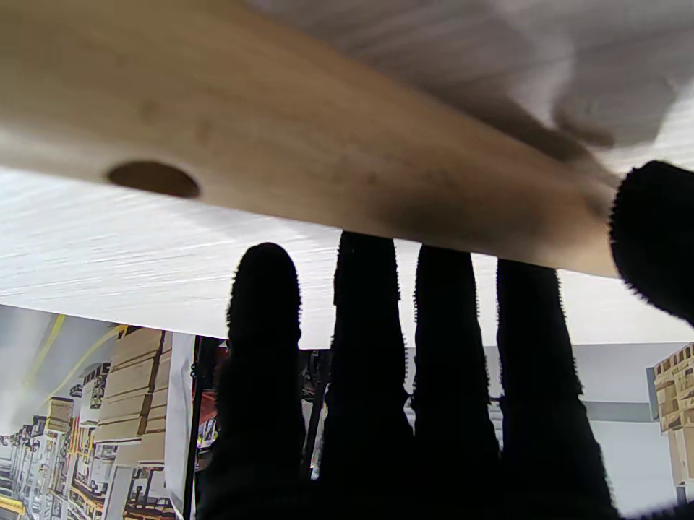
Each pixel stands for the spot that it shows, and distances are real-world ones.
Please compute the straight-line distance between pixel x=122, y=212 and pixel x=190, y=292.
132 millimeters

Does pixel x=640, y=59 fall at a range of less than 56 millimeters from the camera? (Y/N)
N

Find out if pixel x=122, y=212 is farther than 200 millimeters from the camera
(Y/N)
N

Which is farther out, pixel x=403, y=39 or pixel x=125, y=221?
pixel x=125, y=221

Range to pixel x=190, y=292?
271 millimeters

Find which of pixel x=68, y=247 and pixel x=189, y=281 lies farther from the camera.
pixel x=189, y=281

how far away is pixel x=640, y=59 from pixel x=68, y=247
218 millimeters

how far pixel x=125, y=221 from pixel x=189, y=281
94 millimeters

